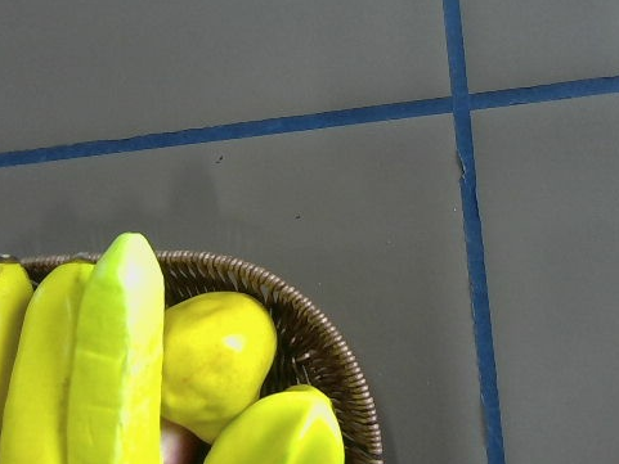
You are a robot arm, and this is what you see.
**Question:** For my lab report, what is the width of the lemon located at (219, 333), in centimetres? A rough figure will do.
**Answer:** About 5 cm.

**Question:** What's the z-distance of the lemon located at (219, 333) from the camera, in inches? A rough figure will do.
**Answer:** About 12 in.

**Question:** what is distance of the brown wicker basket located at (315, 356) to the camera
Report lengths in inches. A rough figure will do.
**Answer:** About 14 in.

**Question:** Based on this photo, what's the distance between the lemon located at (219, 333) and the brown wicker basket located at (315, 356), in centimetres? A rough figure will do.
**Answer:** About 7 cm.

